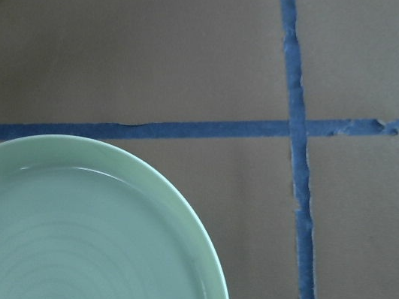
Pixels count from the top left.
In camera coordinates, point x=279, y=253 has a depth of 0.19 m.
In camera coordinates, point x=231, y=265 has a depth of 0.19 m.
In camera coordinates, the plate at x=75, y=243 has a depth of 0.18 m.
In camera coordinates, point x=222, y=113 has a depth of 0.21 m.
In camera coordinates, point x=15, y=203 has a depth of 0.19 m.
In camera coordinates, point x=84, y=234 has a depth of 0.19 m.
